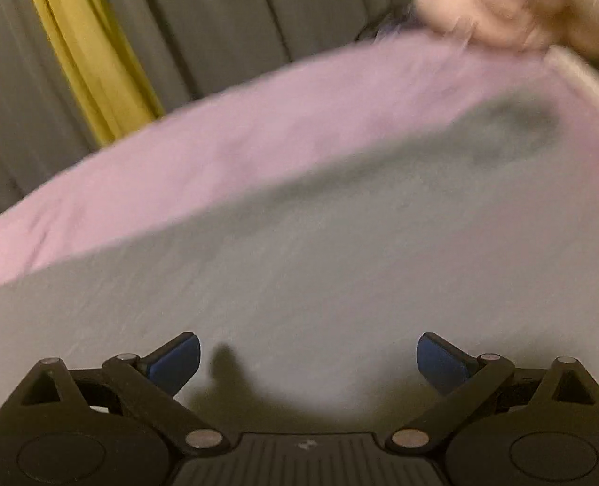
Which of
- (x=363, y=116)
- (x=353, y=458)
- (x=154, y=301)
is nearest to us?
(x=353, y=458)

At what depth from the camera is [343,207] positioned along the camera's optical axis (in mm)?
210

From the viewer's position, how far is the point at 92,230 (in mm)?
277

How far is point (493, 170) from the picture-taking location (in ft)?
0.642

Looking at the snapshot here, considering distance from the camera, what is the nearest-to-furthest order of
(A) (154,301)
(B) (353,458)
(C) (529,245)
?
(B) (353,458) → (C) (529,245) → (A) (154,301)

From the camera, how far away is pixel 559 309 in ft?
0.417

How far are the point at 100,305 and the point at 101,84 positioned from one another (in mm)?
972

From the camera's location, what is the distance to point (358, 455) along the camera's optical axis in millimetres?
51

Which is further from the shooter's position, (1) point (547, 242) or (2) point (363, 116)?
(2) point (363, 116)

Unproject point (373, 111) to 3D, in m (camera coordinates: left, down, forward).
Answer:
(-0.062, -0.113, 0.278)

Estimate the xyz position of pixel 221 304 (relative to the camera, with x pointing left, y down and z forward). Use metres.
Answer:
(0.043, 0.034, 0.186)

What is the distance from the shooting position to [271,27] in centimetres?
94.3

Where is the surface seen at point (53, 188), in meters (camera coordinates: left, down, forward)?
(0.340, -0.078, 0.390)

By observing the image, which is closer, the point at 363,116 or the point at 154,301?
the point at 154,301

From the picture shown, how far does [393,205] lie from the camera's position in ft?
0.654

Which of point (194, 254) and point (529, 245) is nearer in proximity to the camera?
point (529, 245)

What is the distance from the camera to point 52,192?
0.378m

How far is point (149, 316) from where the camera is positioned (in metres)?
0.194

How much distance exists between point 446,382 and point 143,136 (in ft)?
1.407

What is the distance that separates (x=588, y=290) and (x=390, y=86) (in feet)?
0.833

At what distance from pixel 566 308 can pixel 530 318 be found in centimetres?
2.2

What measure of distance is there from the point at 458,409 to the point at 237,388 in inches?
4.48

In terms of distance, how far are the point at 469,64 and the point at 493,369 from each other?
0.334 meters
